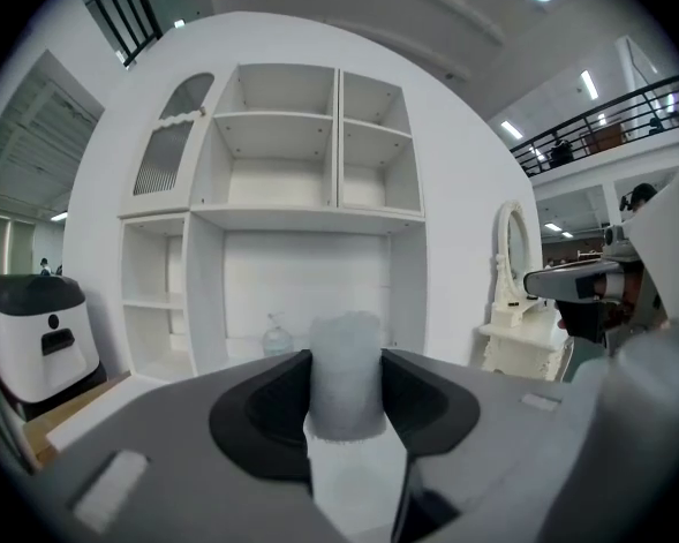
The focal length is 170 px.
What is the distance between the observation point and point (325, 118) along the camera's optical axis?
16.93 inches

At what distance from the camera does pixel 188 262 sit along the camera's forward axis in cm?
36.8

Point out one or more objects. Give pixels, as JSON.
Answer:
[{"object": "balcony railing", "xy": [617, 104]}]

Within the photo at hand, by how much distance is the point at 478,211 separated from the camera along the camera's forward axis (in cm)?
88.6

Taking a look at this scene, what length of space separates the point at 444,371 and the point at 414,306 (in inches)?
21.74

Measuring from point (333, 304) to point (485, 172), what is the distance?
1.40 meters

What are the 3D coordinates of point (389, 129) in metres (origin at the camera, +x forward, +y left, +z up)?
(0.474, -0.164, 0.478)

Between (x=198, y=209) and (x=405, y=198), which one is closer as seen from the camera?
(x=198, y=209)

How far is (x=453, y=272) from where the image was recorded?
823mm

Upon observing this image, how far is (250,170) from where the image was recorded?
0.60 m

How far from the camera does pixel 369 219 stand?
1.660ft

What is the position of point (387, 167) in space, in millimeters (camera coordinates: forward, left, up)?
(678, -211, 456)

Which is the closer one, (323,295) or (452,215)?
(323,295)

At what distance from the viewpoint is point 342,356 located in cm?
7.8

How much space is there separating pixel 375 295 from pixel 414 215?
14.64 inches

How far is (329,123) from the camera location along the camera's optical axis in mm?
452

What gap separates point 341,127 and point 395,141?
8.38 inches

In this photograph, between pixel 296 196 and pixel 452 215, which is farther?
pixel 452 215
